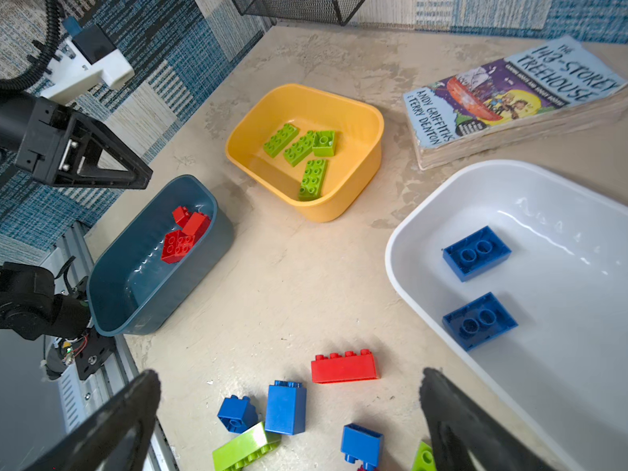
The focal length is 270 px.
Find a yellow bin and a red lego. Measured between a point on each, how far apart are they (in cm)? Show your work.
Yellow bin: pixel (312, 108), depth ~ 45.5 cm
Red lego: pixel (351, 367), depth ~ 26.5 cm
Gap across the image ~ 32.3 cm
Depth gap = 45.5 - 26.5 = 19.0 cm
Straight-line distance = sqrt(gap across the image**2 + depth gap**2) = sqrt(32.3**2 + 19.0**2) = 37.5 cm
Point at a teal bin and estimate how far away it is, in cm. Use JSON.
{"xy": [139, 287], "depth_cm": 48.3}
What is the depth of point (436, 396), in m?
0.086
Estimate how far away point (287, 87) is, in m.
0.460
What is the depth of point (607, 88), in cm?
27.5
